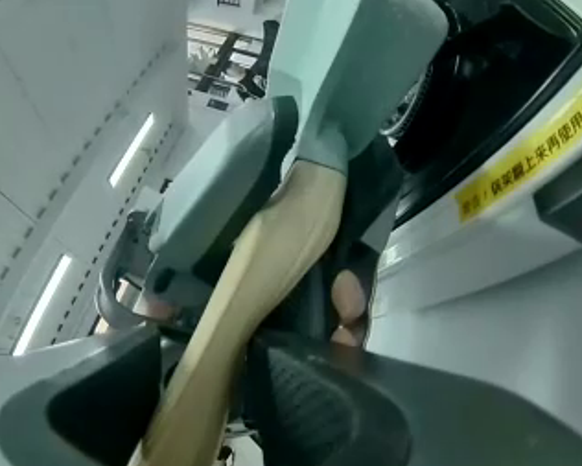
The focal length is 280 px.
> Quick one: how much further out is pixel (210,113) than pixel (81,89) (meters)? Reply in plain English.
My estimate is 1.8 m.
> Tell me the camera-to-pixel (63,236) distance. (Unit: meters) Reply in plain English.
2.3 m from the camera.
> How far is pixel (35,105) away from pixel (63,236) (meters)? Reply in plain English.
Somewhere around 1.5 m.
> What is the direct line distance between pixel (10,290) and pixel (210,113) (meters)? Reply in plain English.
Best guess: 3.4 m.
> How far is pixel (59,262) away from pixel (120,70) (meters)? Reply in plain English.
It comes to 2.3 m.
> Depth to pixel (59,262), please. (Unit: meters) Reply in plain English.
Looks like 2.1 m.
